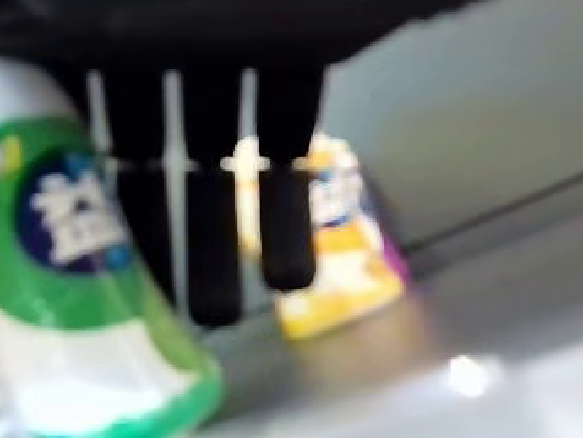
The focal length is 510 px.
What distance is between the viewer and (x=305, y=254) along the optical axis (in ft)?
0.418

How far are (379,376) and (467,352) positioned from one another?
17mm

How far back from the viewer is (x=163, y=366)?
86mm

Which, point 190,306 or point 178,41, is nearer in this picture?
point 178,41

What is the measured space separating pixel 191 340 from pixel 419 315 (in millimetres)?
71

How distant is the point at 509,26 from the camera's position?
0.276 metres

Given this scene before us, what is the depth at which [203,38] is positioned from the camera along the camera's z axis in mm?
66

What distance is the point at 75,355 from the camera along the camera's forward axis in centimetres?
8.1

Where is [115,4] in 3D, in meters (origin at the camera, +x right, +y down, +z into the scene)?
(-0.020, -0.025, 0.055)

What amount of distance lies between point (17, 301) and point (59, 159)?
0.082 ft

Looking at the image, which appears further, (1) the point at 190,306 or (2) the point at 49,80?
(1) the point at 190,306

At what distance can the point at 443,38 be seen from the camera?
286 mm

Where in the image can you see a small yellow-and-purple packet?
(335, 244)

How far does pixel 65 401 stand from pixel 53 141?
44 mm

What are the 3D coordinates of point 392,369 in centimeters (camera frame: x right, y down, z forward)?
(1.9, 3.0, 11.1)

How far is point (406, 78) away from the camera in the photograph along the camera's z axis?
0.293m

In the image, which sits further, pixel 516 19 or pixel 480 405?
pixel 516 19

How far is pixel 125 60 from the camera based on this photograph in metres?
0.086
